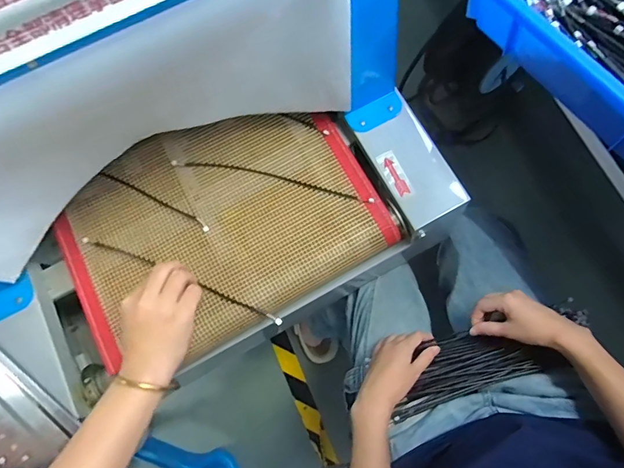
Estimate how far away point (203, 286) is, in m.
0.534
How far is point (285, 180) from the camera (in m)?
0.569
